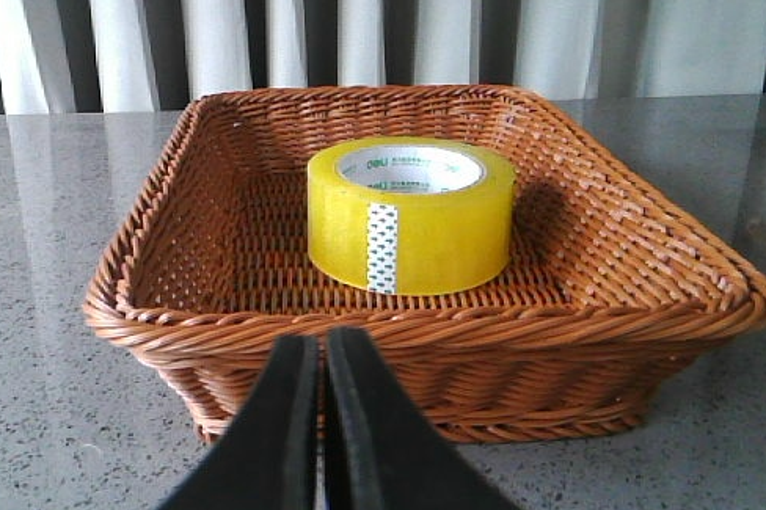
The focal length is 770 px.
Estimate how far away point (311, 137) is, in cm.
55.3
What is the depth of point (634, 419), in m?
0.296
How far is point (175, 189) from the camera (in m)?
0.384
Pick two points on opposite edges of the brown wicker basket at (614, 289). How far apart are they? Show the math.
Real size ≈ 24.0 cm
Edges: (99, 263), (749, 263)
Size in pixels = 749 - 99 = 650 px
